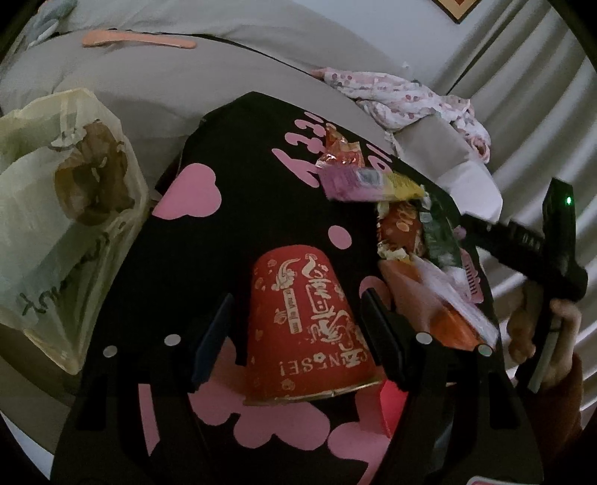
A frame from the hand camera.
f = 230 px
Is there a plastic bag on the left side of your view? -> Yes, a pale, see-through plastic bag is on the left.
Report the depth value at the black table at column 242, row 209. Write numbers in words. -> Nineteen centimetres.
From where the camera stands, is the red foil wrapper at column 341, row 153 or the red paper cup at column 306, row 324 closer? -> The red paper cup.
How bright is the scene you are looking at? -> Fairly dim
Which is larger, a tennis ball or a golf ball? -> A tennis ball
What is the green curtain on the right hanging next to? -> The curtain is grey, not green; it hangs beside the sofa.
